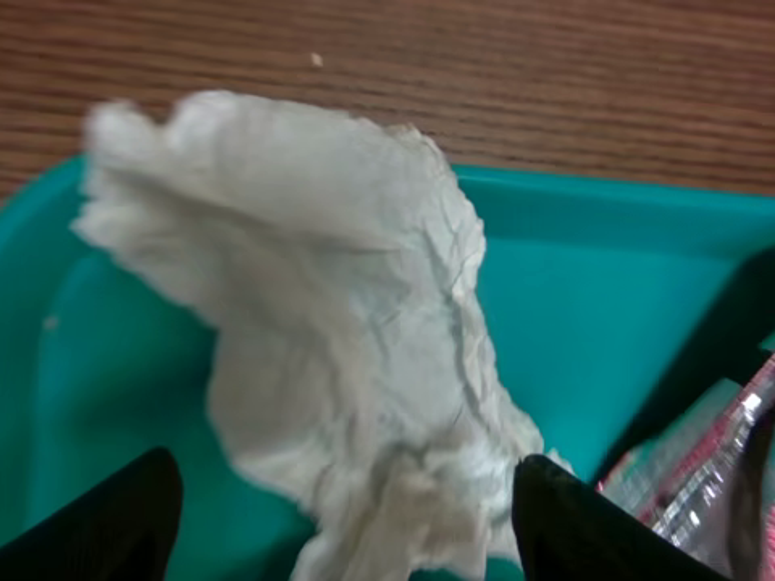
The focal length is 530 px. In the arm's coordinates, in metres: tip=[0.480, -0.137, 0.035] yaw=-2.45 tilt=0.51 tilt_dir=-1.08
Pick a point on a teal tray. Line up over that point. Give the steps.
Teal tray: pixel (645, 280)
Going straight down, the gripper lands at: (334, 446)
Gap right in the image ≈ 0.086 m
Gap up in the image ≈ 0.039 m
Image right, in the arm's axes = (cos(yaw), sin(yaw)) = (cos(-2.45), sin(-2.45)) = (-0.770, -0.638)
Image up, in the arm's axes = (-sin(yaw), cos(yaw)) = (0.638, -0.770)
Move = gap right * image right + gap up * image up = 0.086 * (-0.770, -0.638) + 0.039 * (0.638, -0.770) = (-0.041, -0.085) m
New position = tip + move = (0.480, -0.137) + (-0.041, -0.085) = (0.439, -0.222) m
Length of the move = sqrt((-0.041)^2 + (-0.085)^2) = 0.094 m
Lined up before moving (within 0.02 m)? 0.094 >= 0.02, so no
